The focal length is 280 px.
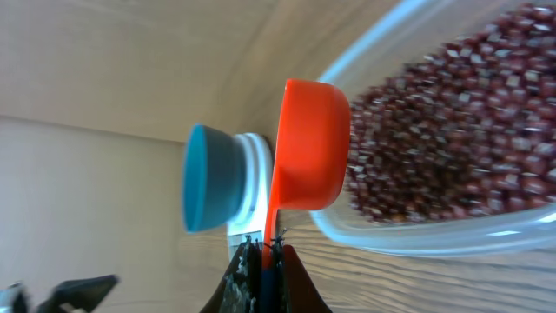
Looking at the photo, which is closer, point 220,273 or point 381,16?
point 381,16

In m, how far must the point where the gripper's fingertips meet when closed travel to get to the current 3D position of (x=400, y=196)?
0.108

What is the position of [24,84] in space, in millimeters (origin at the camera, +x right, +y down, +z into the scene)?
(-639, -179, 712)

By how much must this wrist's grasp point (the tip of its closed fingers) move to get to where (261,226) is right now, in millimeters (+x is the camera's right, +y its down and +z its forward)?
(-20, 62, 289)

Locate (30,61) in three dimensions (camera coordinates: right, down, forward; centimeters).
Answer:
(-54.6, -20.9, 62.3)

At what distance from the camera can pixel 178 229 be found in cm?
109.3

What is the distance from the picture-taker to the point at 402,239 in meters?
0.132

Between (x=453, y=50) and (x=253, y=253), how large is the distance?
14.8 centimetres

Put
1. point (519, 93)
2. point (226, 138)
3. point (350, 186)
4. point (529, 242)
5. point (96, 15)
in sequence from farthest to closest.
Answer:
point (96, 15), point (226, 138), point (350, 186), point (519, 93), point (529, 242)

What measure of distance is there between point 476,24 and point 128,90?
79.7 cm

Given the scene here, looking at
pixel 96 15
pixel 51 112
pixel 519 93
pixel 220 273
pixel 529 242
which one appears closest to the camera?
pixel 529 242

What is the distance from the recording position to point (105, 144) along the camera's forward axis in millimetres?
1056

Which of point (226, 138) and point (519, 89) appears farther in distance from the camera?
point (226, 138)

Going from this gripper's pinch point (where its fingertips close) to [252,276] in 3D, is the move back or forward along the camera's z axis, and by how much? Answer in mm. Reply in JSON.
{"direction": "back", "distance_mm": 26}

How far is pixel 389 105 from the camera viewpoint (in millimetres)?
183

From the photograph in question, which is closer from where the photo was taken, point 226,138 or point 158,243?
point 226,138

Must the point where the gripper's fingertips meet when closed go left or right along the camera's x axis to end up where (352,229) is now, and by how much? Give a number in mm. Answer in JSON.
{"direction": "right", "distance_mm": 46}

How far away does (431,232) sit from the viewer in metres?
0.122

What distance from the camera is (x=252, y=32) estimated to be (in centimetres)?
54.9

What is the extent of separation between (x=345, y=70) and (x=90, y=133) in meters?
1.126

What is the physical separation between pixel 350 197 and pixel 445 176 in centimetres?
6.1

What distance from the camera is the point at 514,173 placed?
0.125m

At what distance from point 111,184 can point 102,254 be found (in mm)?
250

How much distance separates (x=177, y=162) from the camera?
1.181 metres

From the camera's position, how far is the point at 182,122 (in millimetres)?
962

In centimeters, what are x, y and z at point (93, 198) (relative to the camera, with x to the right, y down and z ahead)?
(-66.4, 15.8, 101.9)

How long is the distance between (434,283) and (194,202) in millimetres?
390
